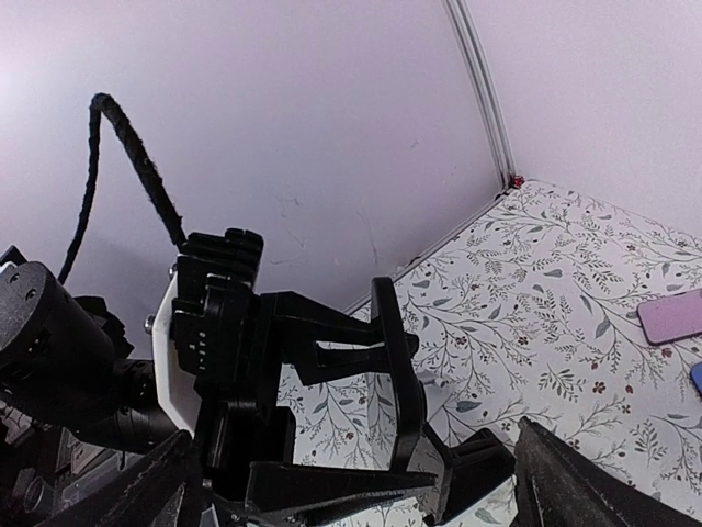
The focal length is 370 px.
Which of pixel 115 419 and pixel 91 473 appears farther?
pixel 91 473

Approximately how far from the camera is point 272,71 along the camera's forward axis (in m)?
0.514

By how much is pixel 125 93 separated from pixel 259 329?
1.529 ft

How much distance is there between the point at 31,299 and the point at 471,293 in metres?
0.561

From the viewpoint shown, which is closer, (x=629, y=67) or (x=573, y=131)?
(x=629, y=67)

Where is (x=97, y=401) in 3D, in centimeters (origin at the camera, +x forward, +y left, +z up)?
(14.4, 12.4, -6.8)

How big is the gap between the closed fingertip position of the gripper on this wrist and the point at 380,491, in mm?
55

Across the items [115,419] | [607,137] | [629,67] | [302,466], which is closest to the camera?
[302,466]

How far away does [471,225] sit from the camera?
0.706m

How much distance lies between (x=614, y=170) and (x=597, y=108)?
0.375 ft

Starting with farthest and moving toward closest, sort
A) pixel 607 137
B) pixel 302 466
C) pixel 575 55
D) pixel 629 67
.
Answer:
pixel 607 137, pixel 575 55, pixel 629 67, pixel 302 466

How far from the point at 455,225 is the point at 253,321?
68.3cm

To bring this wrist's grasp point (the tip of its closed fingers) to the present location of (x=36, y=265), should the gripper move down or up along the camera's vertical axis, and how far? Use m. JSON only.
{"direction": "up", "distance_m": 0.050}

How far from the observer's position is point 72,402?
0.435ft

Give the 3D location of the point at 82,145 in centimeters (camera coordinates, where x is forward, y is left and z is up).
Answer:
(42.7, 39.2, 16.8)

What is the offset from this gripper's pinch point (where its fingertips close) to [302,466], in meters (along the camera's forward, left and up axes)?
(0.037, 0.021, -0.028)

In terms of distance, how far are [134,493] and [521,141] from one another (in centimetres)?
80.5

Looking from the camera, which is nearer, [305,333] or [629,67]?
[305,333]

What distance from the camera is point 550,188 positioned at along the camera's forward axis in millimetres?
682

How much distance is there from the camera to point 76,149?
16.72 inches

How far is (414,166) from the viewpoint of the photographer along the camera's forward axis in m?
0.690

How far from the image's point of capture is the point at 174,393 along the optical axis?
0.124 metres

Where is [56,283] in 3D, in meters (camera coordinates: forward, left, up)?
(0.132, 0.134, -0.010)

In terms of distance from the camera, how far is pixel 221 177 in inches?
21.50

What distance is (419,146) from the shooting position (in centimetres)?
67.9

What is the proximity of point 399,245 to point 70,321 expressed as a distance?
656 mm

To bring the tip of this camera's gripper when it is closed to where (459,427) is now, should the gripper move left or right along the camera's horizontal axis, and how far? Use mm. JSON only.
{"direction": "right", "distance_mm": 129}
